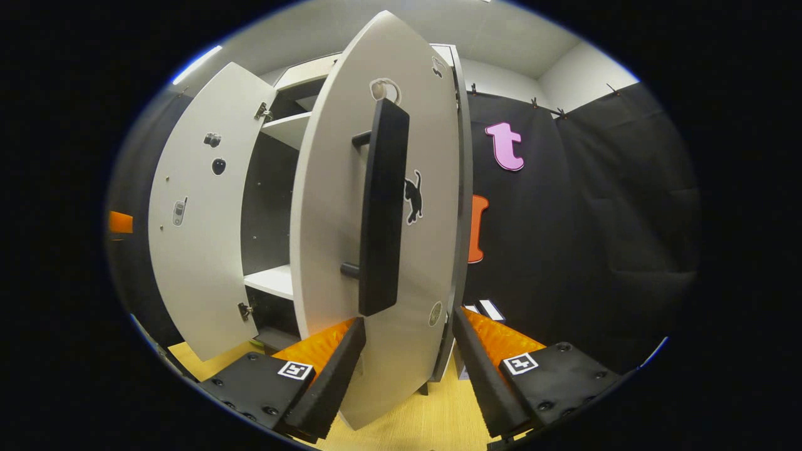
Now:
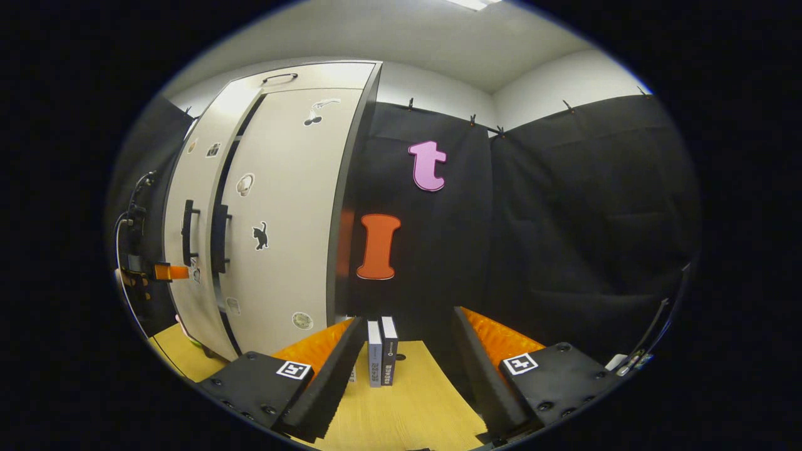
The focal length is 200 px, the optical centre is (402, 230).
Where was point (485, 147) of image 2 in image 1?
[553, 128]
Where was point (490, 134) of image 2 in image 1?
[553, 116]
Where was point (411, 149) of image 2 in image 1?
[488, 130]
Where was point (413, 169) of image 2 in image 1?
[493, 149]
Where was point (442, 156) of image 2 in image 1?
[517, 137]
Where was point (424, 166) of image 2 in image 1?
[503, 147]
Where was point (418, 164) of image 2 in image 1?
[497, 144]
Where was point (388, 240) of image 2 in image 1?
[477, 220]
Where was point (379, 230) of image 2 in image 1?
hidden
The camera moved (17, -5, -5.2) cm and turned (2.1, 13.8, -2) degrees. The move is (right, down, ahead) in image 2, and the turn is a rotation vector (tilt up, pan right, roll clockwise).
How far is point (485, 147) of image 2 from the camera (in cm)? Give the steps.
Same point in image 1: (553, 128)
Lens distortion: too large to triangulate
Depth ~ 97.4 cm
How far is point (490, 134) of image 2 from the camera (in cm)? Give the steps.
Same point in image 1: (553, 116)
Lens distortion: too large to triangulate
Depth ~ 101.8 cm
